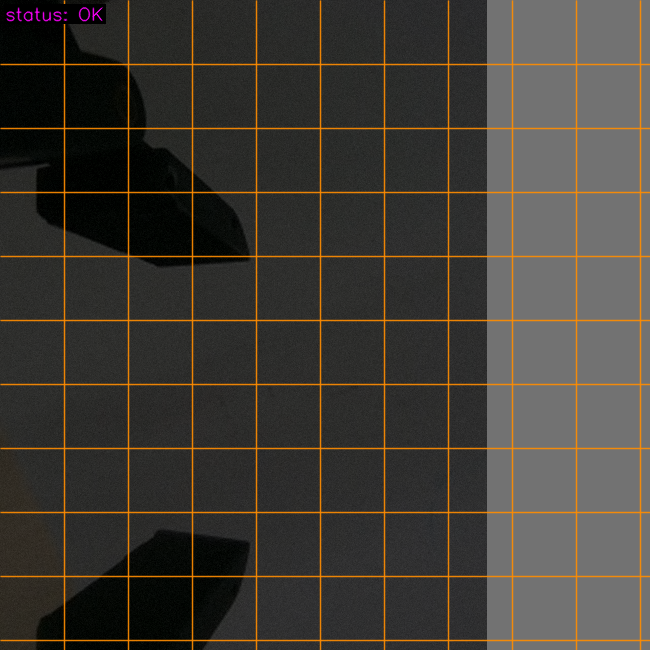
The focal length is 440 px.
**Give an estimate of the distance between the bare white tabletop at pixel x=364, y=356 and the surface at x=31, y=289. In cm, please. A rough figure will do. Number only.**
18

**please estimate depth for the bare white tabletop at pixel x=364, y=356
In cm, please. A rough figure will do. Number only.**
24

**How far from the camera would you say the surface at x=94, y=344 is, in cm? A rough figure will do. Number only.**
24

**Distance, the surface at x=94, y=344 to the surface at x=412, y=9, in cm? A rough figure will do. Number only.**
24

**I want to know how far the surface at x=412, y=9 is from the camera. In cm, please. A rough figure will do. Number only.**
24

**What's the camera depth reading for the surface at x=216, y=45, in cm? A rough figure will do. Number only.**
24

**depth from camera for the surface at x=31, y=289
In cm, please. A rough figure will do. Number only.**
24

